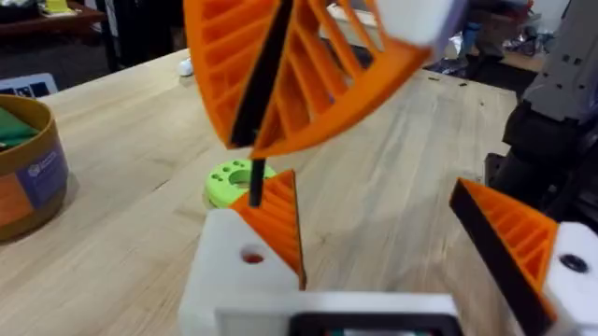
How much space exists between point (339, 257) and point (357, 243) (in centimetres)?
3.1

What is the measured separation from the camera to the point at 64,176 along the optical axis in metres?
0.365

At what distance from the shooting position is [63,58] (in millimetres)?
2916

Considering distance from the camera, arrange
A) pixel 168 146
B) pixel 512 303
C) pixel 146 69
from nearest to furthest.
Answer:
pixel 512 303, pixel 168 146, pixel 146 69

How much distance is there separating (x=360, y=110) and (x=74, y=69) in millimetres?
3293

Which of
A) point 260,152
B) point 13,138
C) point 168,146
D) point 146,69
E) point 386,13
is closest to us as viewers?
point 386,13

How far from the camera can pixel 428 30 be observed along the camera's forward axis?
3.67 inches

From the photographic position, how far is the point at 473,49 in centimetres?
174.5

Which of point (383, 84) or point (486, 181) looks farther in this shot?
point (486, 181)

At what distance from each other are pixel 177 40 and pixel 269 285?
8.481ft

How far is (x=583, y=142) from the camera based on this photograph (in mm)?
365

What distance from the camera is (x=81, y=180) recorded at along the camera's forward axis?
16.27 inches

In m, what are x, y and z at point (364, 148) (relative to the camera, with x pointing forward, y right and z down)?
(0.548, 0.110, -0.037)

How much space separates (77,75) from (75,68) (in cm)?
14.5

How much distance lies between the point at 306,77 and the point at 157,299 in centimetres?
26.5

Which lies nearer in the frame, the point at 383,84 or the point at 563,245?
the point at 383,84

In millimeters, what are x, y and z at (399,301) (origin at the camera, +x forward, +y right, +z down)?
(85, 26, 32)

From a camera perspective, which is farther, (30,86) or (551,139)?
(30,86)

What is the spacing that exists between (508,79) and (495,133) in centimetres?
129.9

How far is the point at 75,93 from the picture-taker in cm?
59.2

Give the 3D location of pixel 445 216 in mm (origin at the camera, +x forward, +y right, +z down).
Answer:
(435, 190, 57)

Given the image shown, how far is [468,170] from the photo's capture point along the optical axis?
531mm

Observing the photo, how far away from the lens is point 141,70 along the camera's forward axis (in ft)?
2.321
